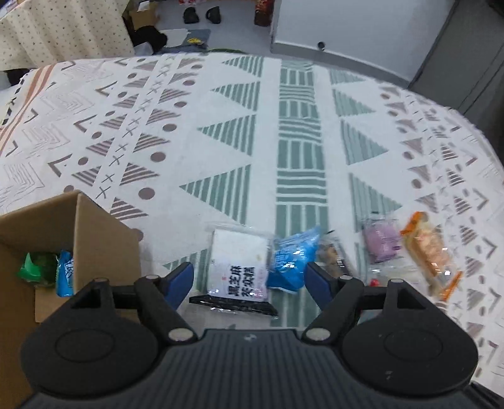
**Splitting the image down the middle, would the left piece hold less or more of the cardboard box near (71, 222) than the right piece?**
more

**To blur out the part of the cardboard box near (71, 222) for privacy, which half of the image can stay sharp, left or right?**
right

